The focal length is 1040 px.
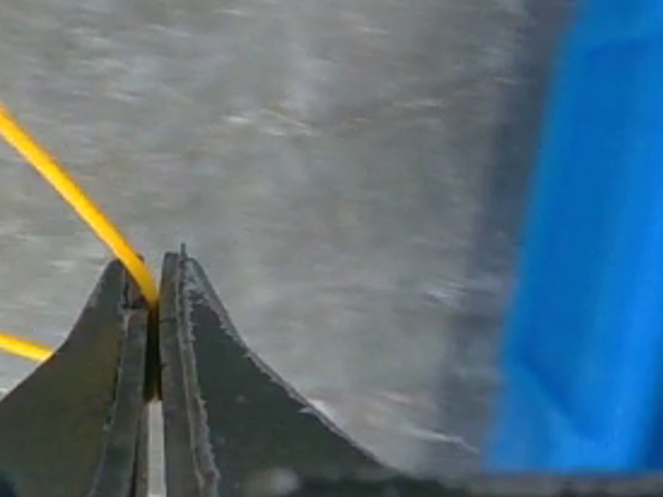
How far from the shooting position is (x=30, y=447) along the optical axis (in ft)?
0.265

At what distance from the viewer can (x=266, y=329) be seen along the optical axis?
24.1cm

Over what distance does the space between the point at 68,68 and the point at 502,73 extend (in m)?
0.097

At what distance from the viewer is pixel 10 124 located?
219 mm

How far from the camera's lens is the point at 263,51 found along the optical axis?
228mm

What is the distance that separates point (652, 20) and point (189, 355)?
12.0 centimetres

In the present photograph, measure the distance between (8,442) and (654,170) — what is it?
0.140 m

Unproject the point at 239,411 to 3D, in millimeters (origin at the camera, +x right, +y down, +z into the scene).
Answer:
(-8, 14, 92)

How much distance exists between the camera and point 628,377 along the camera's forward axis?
199mm

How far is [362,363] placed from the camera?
248 mm

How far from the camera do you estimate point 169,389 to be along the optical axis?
0.100 meters

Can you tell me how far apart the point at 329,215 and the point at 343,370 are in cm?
3.6

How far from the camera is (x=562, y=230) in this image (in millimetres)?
214

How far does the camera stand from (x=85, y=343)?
0.107m

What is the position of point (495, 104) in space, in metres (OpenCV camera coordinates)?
(0.036, -0.033, 0.242)

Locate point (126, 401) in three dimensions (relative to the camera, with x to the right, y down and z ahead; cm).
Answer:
(-1.9, 1.4, 9.4)

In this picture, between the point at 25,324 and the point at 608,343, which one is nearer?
the point at 608,343

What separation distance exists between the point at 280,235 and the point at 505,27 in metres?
0.068
